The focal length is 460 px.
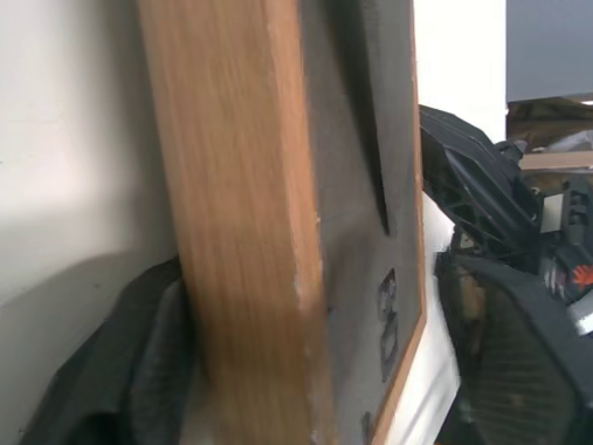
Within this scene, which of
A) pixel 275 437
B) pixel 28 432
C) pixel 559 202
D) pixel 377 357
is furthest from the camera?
pixel 559 202

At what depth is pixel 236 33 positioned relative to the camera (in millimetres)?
65

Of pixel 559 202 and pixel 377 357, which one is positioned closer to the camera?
pixel 377 357

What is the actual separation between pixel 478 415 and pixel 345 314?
29 millimetres

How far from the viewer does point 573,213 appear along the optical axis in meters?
0.180

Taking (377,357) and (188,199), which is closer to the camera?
(188,199)

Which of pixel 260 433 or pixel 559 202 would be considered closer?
pixel 260 433

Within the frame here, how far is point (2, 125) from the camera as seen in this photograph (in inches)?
2.69

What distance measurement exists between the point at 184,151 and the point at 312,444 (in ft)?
0.170

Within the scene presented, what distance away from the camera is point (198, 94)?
7.0 cm

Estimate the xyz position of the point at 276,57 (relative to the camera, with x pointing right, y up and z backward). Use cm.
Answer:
(-0.3, 2.3, -6.4)

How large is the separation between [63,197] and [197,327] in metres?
0.032

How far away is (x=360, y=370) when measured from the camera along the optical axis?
98mm

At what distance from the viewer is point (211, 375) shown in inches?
3.21

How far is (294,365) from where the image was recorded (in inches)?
2.85

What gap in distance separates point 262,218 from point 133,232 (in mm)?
32

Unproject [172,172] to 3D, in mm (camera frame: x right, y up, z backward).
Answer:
(-21, 8, -76)

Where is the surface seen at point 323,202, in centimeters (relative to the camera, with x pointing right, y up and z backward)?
(0.5, 0.3, -7.8)

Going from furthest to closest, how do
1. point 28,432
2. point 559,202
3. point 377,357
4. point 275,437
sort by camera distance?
point 559,202 → point 377,357 → point 275,437 → point 28,432

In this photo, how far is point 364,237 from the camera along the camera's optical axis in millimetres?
101

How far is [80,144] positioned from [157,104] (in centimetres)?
1.6

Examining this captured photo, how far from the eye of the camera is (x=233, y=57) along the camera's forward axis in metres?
0.066

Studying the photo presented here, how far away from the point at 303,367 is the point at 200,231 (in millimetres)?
27
